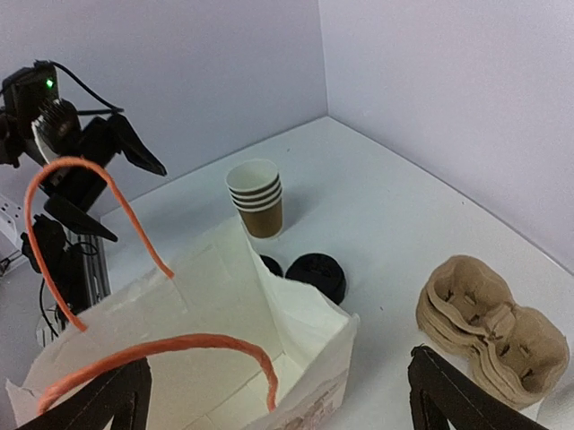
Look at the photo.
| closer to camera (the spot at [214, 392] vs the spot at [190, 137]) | the spot at [214, 392] |
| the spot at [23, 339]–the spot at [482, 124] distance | 99.0 centimetres |
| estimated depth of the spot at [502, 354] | 28.4 centimetres |
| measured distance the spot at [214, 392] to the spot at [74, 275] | 39.8 centimetres |
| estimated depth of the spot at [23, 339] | 43.3 centimetres |
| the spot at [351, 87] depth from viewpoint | 75.8 centimetres |
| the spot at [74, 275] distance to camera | 51.4 centimetres |
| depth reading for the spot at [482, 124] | 47.7 centimetres |
